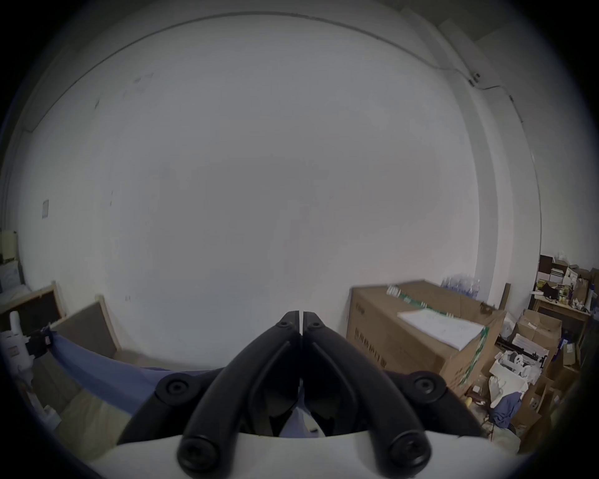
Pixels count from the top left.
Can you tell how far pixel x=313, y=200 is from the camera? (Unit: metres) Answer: The camera is 0.790 m from pixel x=313, y=200.
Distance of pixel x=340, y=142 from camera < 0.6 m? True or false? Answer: False
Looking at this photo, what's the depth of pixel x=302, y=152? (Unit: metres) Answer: Depth: 0.762 m.
